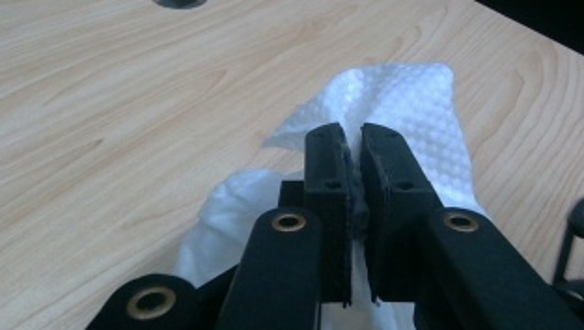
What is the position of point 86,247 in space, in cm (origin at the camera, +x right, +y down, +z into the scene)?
(-9.9, 3.9, 20.2)

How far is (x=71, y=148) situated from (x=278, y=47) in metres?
0.166

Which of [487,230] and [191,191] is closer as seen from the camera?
[487,230]

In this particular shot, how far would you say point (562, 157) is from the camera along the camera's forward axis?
28.3 centimetres

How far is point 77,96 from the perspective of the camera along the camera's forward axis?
0.262 m

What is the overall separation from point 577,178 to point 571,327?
0.920ft

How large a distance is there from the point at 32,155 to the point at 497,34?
397 mm

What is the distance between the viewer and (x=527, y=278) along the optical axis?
5.5cm

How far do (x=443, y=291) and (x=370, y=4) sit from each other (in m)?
0.369

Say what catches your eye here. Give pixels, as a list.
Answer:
- white wipe (403, 109)

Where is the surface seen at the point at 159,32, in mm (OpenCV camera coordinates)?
(-102, -103, 315)

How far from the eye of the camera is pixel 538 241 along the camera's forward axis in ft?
0.772

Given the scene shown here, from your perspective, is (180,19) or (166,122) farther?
(180,19)

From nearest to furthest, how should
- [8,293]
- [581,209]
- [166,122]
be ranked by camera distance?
[581,209] < [8,293] < [166,122]

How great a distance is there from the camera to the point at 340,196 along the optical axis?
0.076 metres

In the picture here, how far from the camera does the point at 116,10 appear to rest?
326 millimetres

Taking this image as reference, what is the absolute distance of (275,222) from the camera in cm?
7.2

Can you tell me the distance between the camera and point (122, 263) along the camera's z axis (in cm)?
19.8
